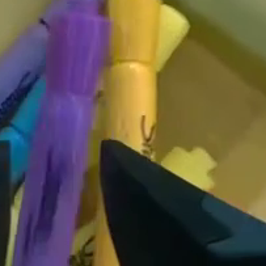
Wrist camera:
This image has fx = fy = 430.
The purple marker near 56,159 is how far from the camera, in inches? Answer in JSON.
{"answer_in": 5.1}
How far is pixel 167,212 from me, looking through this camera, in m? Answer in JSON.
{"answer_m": 0.075}
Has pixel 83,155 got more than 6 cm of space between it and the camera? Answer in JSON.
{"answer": true}
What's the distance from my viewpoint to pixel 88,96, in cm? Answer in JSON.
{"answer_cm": 13.7}
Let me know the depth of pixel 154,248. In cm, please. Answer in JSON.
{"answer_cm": 8.1}
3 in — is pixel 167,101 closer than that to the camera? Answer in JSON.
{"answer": false}
